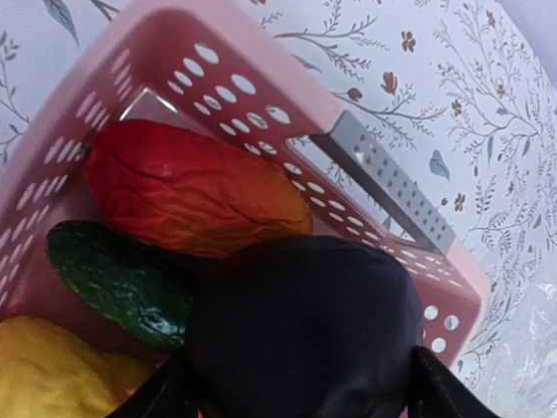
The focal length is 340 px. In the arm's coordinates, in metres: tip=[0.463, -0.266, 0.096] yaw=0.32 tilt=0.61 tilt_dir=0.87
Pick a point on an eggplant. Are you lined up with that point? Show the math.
Eggplant: pixel (304, 338)
Where the gripper would land if lowered vertically: (302, 366)
Gap right in the image ≈ -0.010 m
Gap up in the image ≈ 0.022 m
Image right, in the arm's axes = (cos(yaw), sin(yaw)) = (cos(0.32), sin(0.32)) = (0.949, 0.315)
Image up, in the arm's axes = (-sin(yaw), cos(yaw)) = (-0.315, 0.949)
Move = gap right · image right + gap up · image up = -0.010 · (0.949, 0.315) + 0.022 · (-0.315, 0.949) = (-0.016, 0.018) m
New position = tip + move = (0.463, -0.266) + (-0.016, 0.018) = (0.447, -0.248) m
Distance to move = √((-0.016)² + 0.018²) = 0.024 m
Lined up (within 0.02 m)? 0.024 ≥ 0.02, so no
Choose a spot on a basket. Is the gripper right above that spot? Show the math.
Basket: pixel (235, 70)
Where the gripper would land if lowered vertically: (302, 366)
Gap right in the image ≈ -0.011 m
Gap up in the image ≈ 0.087 m
Image right, in the arm's axes = (cos(yaw), sin(yaw)) = (cos(0.32), sin(0.32)) = (0.949, 0.315)
Image up, in the arm's axes = (-sin(yaw), cos(yaw)) = (-0.315, 0.949)
Move = gap right · image right + gap up · image up = -0.011 · (0.949, 0.315) + 0.087 · (-0.315, 0.949) = (-0.038, 0.079) m
New position = tip + move = (0.463, -0.266) + (-0.038, 0.079) = (0.425, -0.187) m
Distance to move = √((-0.038)² + 0.079²) = 0.088 m
Lined up (within 0.02 m)? 0.088 ≥ 0.02, so no
